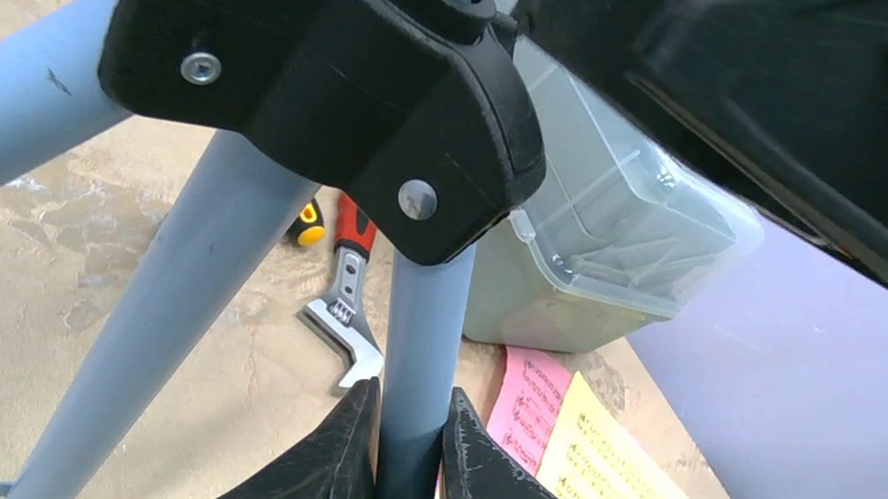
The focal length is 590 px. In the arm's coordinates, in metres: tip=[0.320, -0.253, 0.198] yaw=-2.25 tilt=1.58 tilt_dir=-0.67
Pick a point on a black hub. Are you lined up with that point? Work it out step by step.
Black hub: pixel (359, 93)
Spot straight below the gripper: (412, 396)
Offset right in the image ≈ -0.056 m
Offset up in the image ≈ -0.009 m (measured parallel to the ground, though from here the point appears above the landing spot)
Image right, in the arm's axes = (cos(yaw), sin(yaw)) = (cos(-2.25), sin(-2.25)) = (-0.628, -0.778)
Image up, in the arm's axes = (-sin(yaw), cos(yaw)) = (0.778, -0.628)
Move = offset right · image right + offset up · image up = -0.056 · (-0.628, -0.778) + (-0.009) · (0.778, -0.628) = (0.028, 0.049) m
Goal = tip + move = (0.320, -0.253) + (0.028, 0.049) = (0.348, -0.204) m
Length of the move = √(0.028² + 0.049²) = 0.056 m
Lined up (within 0.02 m)? 0.056 ≥ 0.02, so no
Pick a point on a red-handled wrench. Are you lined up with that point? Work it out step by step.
Red-handled wrench: pixel (344, 312)
Spot straight below the gripper: (412, 396)
Offset right in the image ≈ 0.066 m (measured parallel to the ground, though from here the point appears left of the landing spot)
Offset up in the image ≈ 0.191 m
Image right, in the arm's axes = (cos(yaw), sin(yaw)) = (cos(-2.25), sin(-2.25)) = (-0.628, -0.778)
Image up, in the arm's axes = (-sin(yaw), cos(yaw)) = (0.778, -0.628)
Move = offset right · image right + offset up · image up = 0.066 · (-0.628, -0.778) + 0.191 · (0.778, -0.628) = (0.107, -0.171) m
Goal = tip + move = (0.320, -0.253) + (0.107, -0.171) = (0.427, -0.424) m
Length of the move = √(0.107² + (-0.171)²) = 0.202 m
Lined up (within 0.02 m)? 0.202 ≥ 0.02, so no
